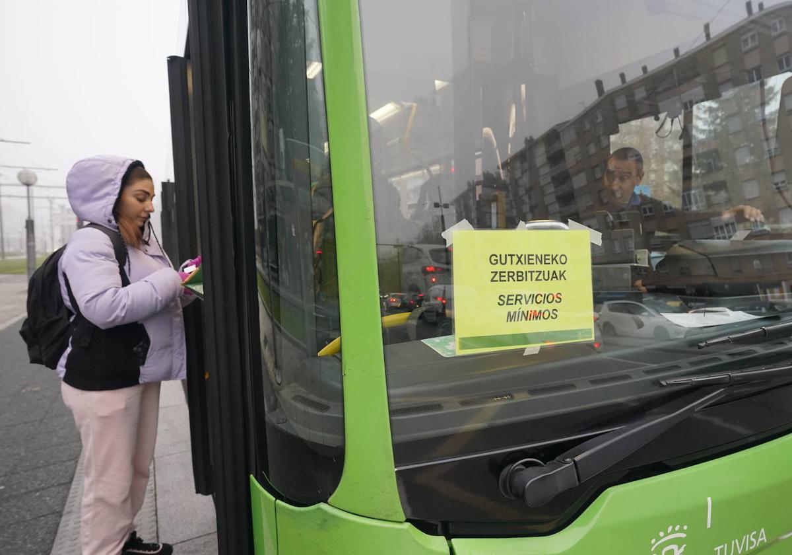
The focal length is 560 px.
Would you mind estimating how wide the yellow paper sign is?
Answer: 1.2 ft
If I'm looking through this camera, how far away is the yellow paper sign?
Answer: 4.8 ft
How much length does the lilac puffer jacket have?
Answer: 3.2 ft
Determine the physical width of the lilac puffer jacket.
Answer: 1.5 ft
What depth does the camera see the backpack strap at 119,258 at?
Answer: 7.9 ft
